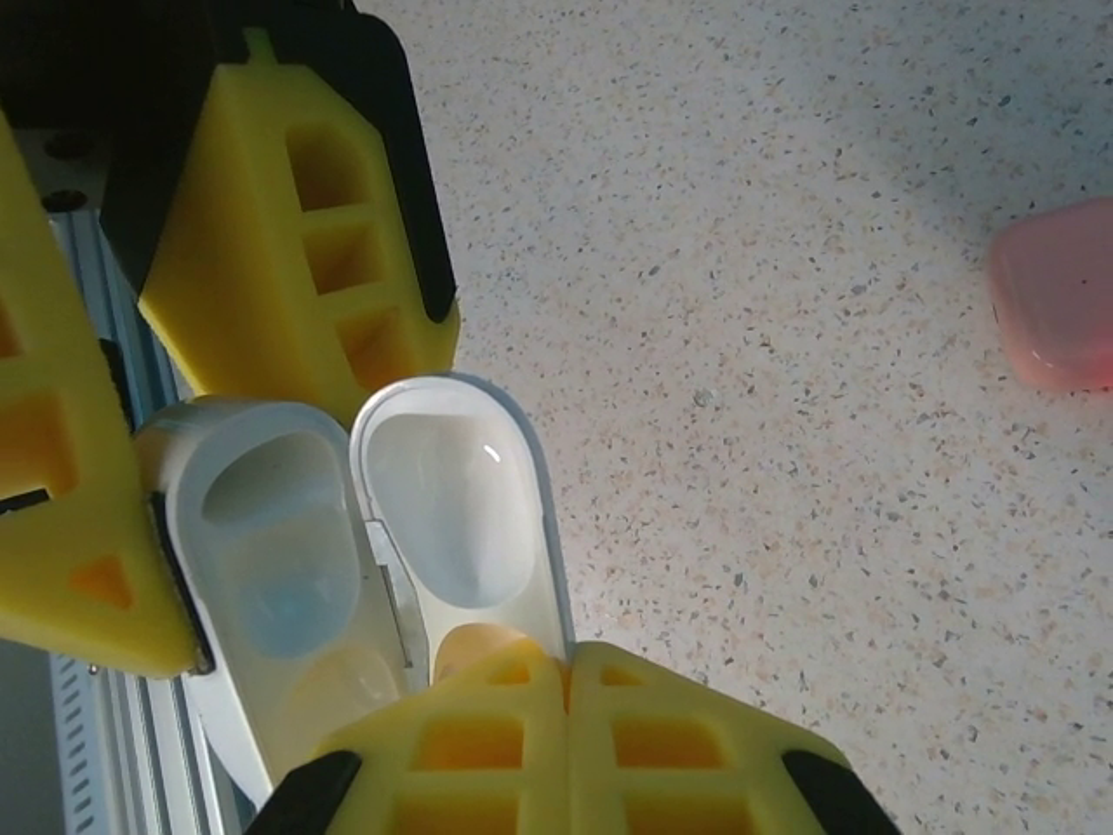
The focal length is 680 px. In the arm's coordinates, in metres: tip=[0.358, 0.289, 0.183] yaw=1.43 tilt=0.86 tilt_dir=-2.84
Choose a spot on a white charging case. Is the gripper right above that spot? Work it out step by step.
White charging case: pixel (334, 552)
Where the gripper would land: (785, 645)
Error right in the picture: about -0.019 m
Error up in the picture: about 0.015 m
Picture right, in the arm's axes = (cos(yaw), sin(yaw)) = (cos(1.43), sin(1.43)) = (0.140, 0.990)
Picture up, in the arm's axes = (-sin(yaw), cos(yaw)) = (-0.990, 0.140)
Move = error right * picture right + error up * picture up = -0.019 * (0.140, 0.990) + 0.015 * (-0.990, 0.140) = (-0.018, -0.017) m
Target = tip + move = (0.358, 0.289) + (-0.018, -0.017) = (0.340, 0.272) m
Length of the move = sqrt((-0.018)^2 + (-0.017)^2) = 0.025 m
Lined up (within 0.02 m)? 0.025 >= 0.02, so no
